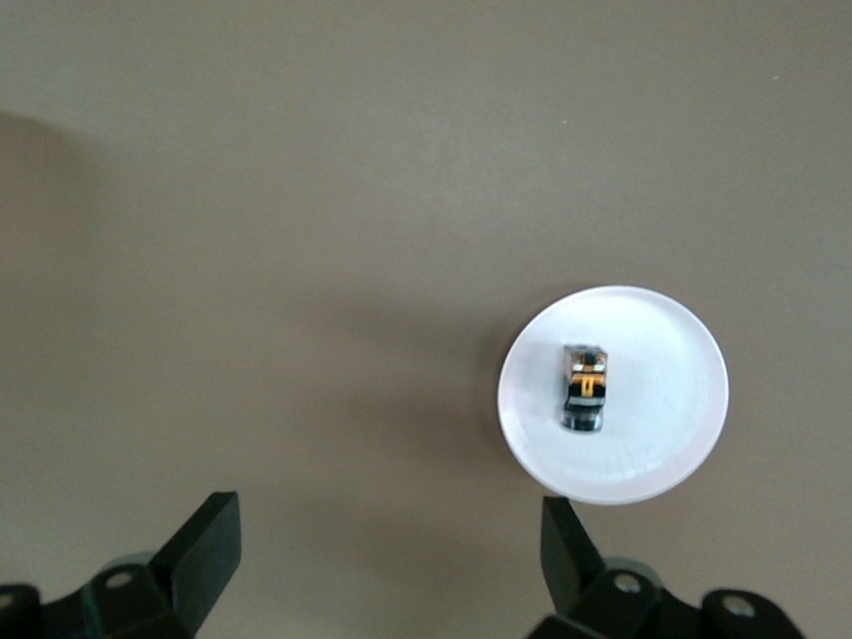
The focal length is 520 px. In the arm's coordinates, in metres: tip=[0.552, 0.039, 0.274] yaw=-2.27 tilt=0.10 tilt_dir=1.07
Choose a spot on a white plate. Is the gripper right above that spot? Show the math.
White plate: pixel (667, 376)
Spot straight below the gripper: (445, 345)
Gap right in the picture ~ 0.189 m
Gap up in the picture ~ -0.024 m
Picture right, in the arm's axes = (cos(yaw), sin(yaw)) = (cos(-2.27), sin(-2.27)) = (-0.644, -0.765)
Picture up, in the arm's axes = (-sin(yaw), cos(yaw)) = (0.765, -0.644)
Move = gap right * picture right + gap up * picture up = 0.189 * (-0.644, -0.765) + (-0.024) * (0.765, -0.644) = (-0.140, -0.129) m
Goal = tip + move = (0.552, 0.039) + (-0.140, -0.129) = (0.412, -0.090) m
Distance to move = sqrt((-0.140)**2 + (-0.129)**2) = 0.190 m
Lined up (within 0.02 m)? 0.190 >= 0.02, so no
